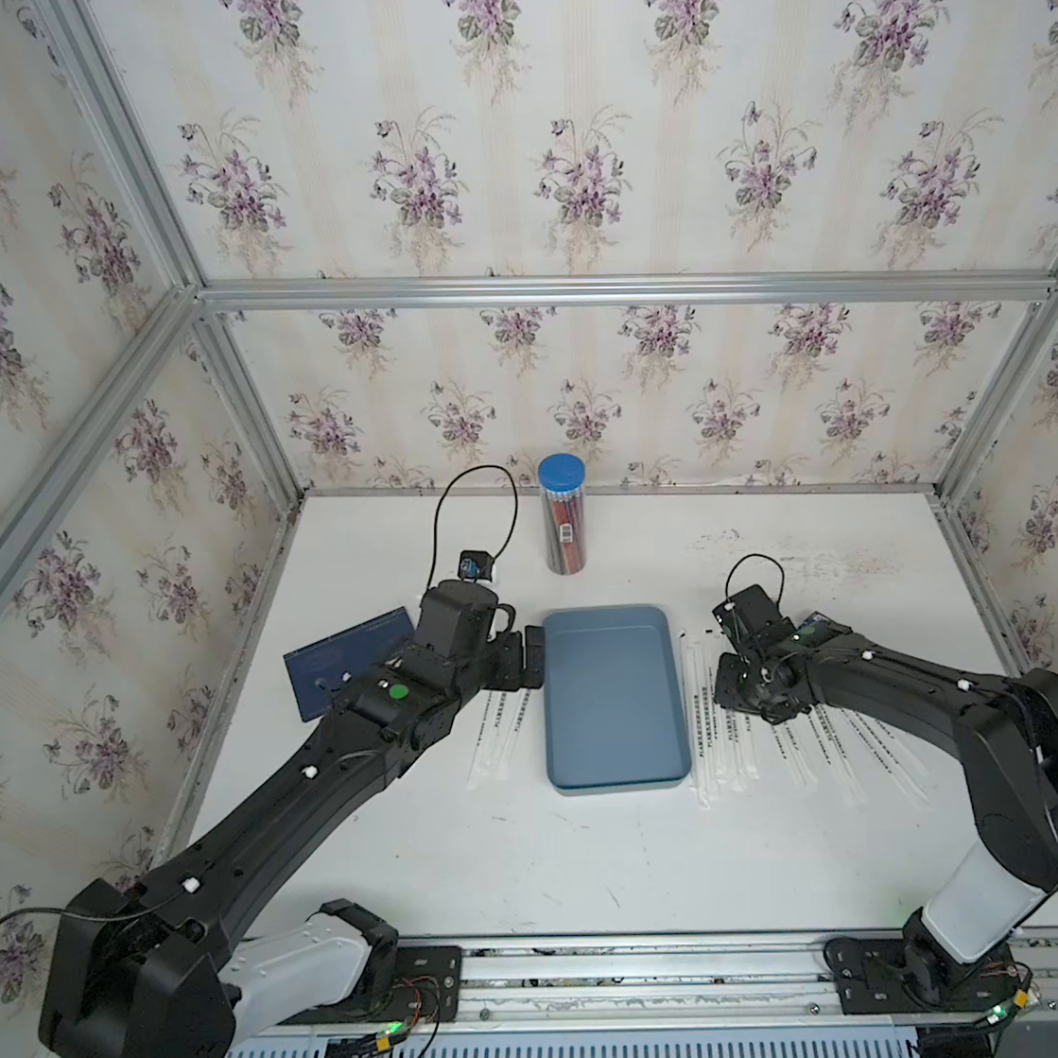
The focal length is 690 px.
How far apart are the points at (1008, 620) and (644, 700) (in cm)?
62.9
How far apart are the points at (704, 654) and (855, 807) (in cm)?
28.2
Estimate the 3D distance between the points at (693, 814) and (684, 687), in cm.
17.6
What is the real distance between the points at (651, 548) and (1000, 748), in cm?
72.3
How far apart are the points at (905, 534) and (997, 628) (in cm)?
20.5
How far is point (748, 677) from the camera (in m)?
0.795
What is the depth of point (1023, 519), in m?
1.097
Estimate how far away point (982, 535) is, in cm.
119.8
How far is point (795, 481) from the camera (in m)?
1.274
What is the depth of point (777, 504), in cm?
126.6
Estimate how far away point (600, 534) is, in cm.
117.4
